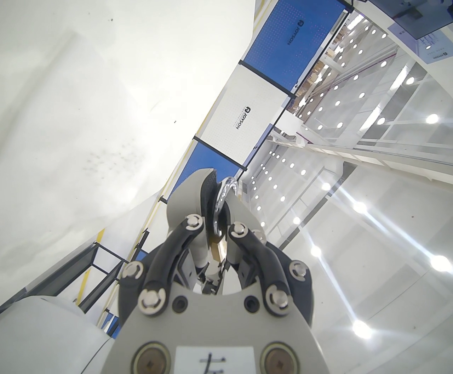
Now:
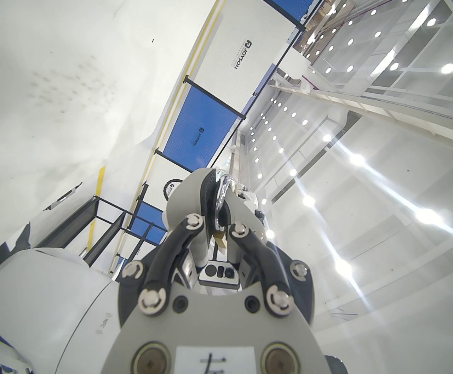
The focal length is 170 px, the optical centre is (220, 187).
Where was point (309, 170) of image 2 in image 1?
[313, 218]
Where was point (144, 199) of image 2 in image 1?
[143, 247]
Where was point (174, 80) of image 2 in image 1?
[187, 145]
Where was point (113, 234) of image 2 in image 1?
[107, 285]
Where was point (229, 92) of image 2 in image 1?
[231, 147]
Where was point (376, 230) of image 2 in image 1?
[391, 282]
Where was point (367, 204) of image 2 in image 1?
[377, 253]
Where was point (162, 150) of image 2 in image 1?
[166, 197]
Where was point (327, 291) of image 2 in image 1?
[347, 359]
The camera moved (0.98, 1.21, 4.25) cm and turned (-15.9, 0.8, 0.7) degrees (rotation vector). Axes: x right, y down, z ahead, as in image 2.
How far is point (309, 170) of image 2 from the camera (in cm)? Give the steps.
Same point in image 1: (313, 218)
Lens distortion: small
With the camera's turn undone = (313, 218) rotated by (15.9, -0.8, -0.7) degrees = (309, 169)
Disparity in y = 169 - 170 = -1 px, too small to triangulate
Depth by eye ≈ 910.5 cm
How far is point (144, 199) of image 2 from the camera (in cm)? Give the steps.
Same point in image 1: (143, 247)
Lens distortion: small
With the camera's turn undone = (143, 247) rotated by (15.9, -0.8, -0.7) degrees = (145, 199)
Disparity in x = 145 - 144 = 1 px, too small to triangulate
Depth by eye ≈ 481.0 cm
